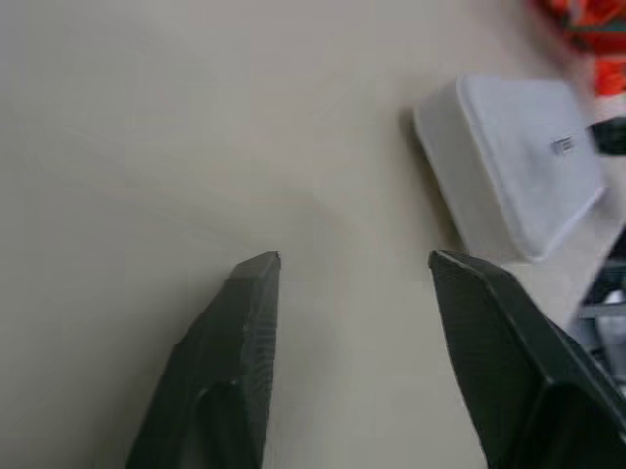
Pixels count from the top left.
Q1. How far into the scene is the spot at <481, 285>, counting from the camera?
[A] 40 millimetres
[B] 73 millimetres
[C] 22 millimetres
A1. B

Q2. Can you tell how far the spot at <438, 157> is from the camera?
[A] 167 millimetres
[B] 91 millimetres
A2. A

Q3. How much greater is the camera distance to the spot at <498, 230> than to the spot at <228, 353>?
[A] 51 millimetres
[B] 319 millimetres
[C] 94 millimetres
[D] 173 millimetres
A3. C

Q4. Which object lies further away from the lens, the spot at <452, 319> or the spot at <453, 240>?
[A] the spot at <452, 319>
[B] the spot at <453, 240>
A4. B

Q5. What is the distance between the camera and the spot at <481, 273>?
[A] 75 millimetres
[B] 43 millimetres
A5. A

